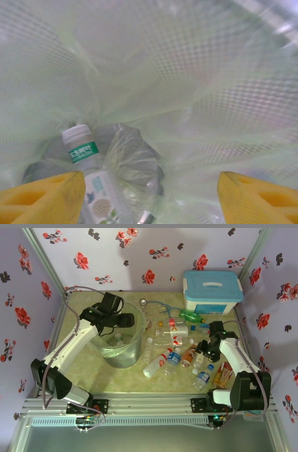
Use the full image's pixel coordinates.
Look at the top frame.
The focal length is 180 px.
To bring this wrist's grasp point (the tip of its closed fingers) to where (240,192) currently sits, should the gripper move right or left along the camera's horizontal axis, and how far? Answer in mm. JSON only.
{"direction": "right", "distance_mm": 35}

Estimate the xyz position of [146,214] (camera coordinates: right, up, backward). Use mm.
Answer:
(-4, -168, -298)

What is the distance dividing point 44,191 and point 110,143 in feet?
0.73

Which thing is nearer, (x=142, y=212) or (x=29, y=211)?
(x=29, y=211)

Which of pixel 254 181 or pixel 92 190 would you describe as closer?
pixel 254 181

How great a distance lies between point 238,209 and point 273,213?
1.9 centimetres

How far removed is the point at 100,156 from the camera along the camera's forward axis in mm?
252

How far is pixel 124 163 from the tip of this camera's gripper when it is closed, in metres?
0.22

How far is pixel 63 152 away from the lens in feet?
0.82

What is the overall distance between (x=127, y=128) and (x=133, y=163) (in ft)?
0.19

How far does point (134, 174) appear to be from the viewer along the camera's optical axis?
11.92 inches

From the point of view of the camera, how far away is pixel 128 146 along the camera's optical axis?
0.995 feet

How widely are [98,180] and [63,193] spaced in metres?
0.16

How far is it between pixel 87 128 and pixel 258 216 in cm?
22.4

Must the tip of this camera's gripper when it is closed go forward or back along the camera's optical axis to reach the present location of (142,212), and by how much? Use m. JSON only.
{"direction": "forward", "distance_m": 0.202}

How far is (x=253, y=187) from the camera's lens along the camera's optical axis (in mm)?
71

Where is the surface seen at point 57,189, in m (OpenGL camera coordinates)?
(-0.035, -0.030, -0.070)

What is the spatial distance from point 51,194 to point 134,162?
0.24 meters

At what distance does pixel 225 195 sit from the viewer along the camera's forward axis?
3.34 inches

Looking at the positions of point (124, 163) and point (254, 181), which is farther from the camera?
point (124, 163)

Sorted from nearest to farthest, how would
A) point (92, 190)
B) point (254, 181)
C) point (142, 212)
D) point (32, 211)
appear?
point (32, 211)
point (254, 181)
point (92, 190)
point (142, 212)

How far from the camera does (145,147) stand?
30.2 centimetres

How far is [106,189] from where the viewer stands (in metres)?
0.22

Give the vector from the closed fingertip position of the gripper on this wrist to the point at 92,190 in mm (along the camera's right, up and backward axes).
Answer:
(-69, -64, -122)

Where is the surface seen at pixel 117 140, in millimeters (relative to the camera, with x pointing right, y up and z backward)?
(-51, -47, -297)

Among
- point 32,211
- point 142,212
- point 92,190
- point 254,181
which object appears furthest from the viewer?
point 142,212

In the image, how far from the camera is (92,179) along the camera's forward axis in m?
0.22
